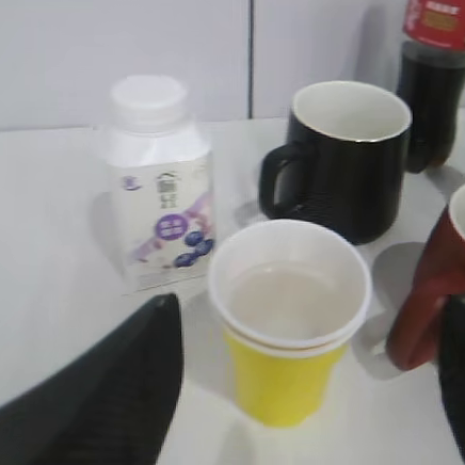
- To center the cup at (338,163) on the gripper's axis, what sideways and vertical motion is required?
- 22 millimetres to the right / 30 millimetres down
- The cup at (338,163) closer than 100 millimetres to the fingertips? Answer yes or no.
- no
